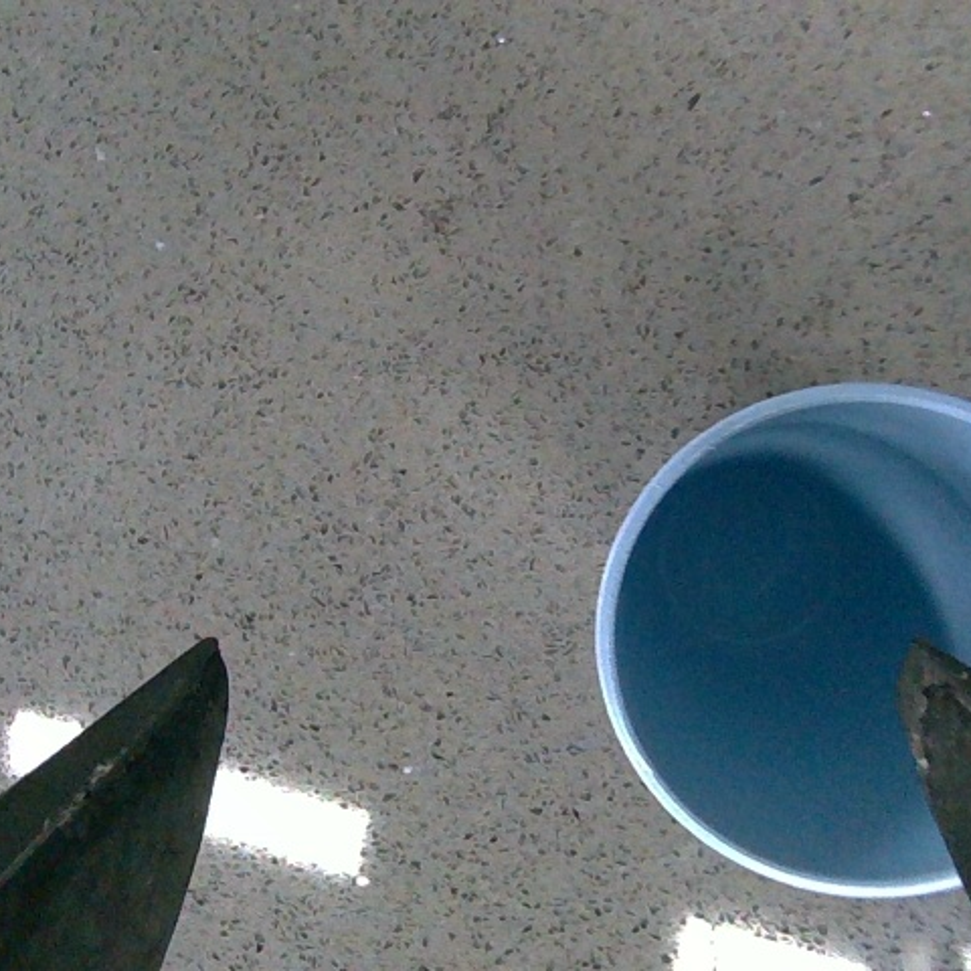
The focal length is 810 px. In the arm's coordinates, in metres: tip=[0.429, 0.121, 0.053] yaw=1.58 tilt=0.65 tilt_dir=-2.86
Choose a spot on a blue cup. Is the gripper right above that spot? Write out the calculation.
Blue cup: at (838, 524)
Going straight down, the gripper lands at: (592, 617)
Offset right in the image ≈ 0.065 m
Offset up in the image ≈ 0.027 m
Image right, in the arm's axes = (cos(yaw), sin(yaw)) = (cos(1.58), sin(1.58)) = (-0.009, 1.000)
Image up, in the arm's axes = (-sin(yaw), cos(yaw)) = (-1.000, -0.009)
Move = offset right * image right + offset up * image up = 0.065 * (-0.009, 1.000) + 0.027 * (-1.000, -0.009) = (-0.028, 0.065) m
Goal = tip + move = (0.429, 0.121) + (-0.028, 0.065) = (0.401, 0.186) m
Distance to move = sqrt((-0.028)^2 + 0.065^2) = 0.071 m
Lined up (within 0.02 m)? 0.071 >= 0.02, so no
